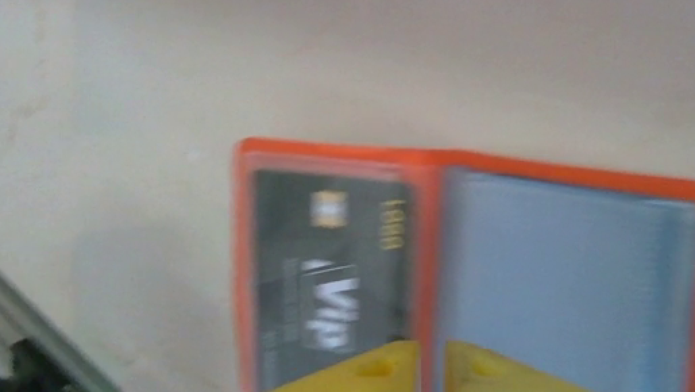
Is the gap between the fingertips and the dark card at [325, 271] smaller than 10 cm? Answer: Yes.
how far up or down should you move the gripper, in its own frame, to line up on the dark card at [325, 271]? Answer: 3.0 cm down.
